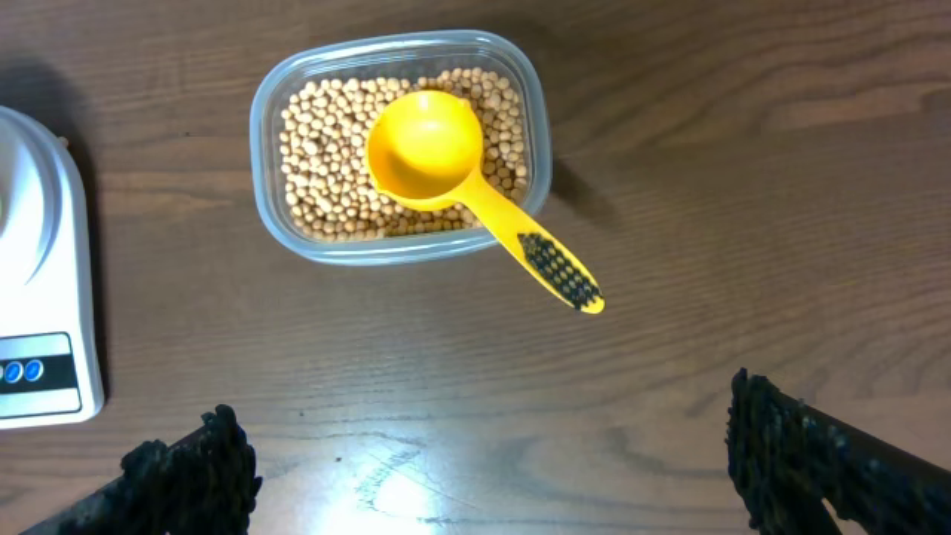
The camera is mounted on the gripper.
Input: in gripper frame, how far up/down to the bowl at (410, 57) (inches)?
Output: Up 2.6 inches.
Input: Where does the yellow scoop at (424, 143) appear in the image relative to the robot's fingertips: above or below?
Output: Above.
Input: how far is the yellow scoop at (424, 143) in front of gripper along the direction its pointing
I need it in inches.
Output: 7.9 inches.
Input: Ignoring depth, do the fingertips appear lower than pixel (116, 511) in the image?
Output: No.
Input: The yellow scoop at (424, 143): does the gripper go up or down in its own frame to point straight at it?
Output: Up.
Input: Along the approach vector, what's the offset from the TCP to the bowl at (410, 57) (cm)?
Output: 21.7 centimetres.
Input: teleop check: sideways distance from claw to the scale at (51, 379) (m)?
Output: Left 0.279 metres.
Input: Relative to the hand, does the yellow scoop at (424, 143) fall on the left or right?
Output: Left.
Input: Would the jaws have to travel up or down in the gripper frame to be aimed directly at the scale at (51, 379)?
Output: Down.
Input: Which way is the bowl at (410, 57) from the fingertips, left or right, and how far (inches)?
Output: Left 1.4 inches.
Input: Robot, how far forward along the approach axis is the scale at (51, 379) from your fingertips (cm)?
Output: 18.2 centimetres.
